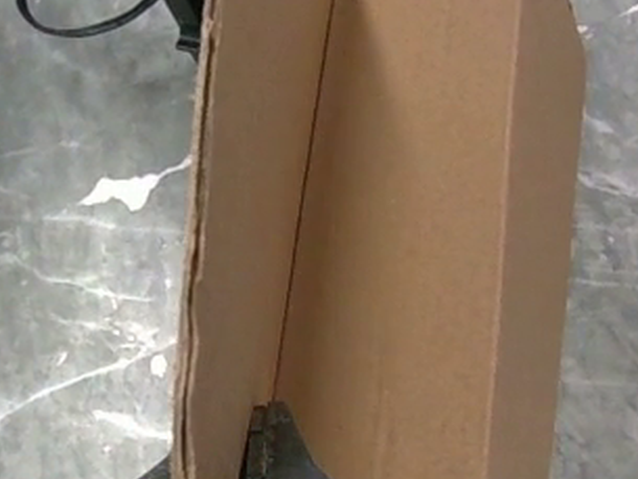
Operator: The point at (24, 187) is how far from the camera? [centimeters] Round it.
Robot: Around 38 cm.
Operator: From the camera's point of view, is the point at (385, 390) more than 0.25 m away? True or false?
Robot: False
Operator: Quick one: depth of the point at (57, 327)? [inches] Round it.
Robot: About 13 in from the camera.
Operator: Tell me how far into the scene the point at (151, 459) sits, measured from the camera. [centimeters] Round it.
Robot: I'd say 30 cm.
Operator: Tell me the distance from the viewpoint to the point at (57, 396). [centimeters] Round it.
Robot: The point at (57, 396) sits about 33 cm away.
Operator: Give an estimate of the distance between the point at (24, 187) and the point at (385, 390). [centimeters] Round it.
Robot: Approximately 26 cm.
